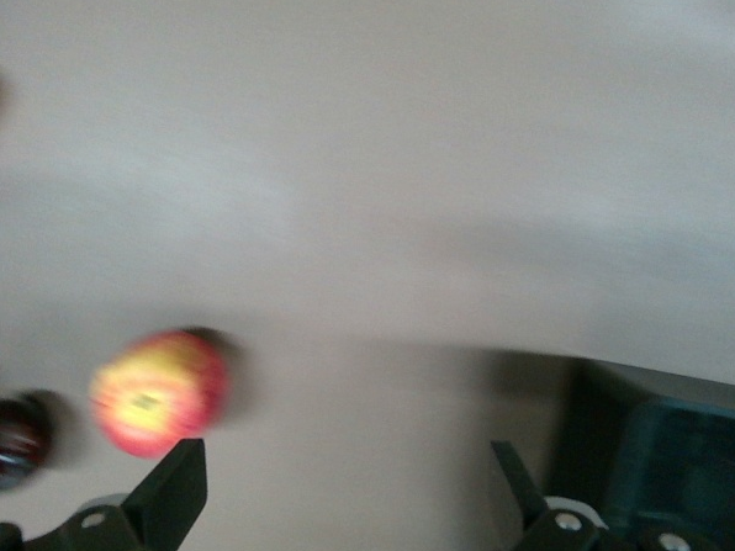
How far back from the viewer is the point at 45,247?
12.85 inches

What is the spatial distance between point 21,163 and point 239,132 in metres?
0.15

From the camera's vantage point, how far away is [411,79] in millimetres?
311

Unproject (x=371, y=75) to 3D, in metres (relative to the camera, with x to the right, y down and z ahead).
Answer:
(0.003, -0.129, 0.311)

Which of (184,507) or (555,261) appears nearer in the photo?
(184,507)

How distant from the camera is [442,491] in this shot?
34.3 centimetres

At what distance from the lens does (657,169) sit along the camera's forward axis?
1.031 ft

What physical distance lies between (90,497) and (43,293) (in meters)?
0.15

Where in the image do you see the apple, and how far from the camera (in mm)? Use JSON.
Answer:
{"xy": [158, 393], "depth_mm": 273}

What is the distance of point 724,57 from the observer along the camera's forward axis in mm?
306

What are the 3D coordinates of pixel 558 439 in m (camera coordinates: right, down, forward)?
(0.135, 0.116, 0.331)

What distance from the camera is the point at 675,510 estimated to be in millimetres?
342

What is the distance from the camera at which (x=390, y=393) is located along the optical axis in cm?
33.5

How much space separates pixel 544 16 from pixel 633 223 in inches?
5.80

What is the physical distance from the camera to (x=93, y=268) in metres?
0.33

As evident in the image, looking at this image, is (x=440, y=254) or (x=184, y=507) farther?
(x=440, y=254)

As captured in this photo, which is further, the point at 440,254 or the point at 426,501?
the point at 426,501

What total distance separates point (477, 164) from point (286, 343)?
0.18m
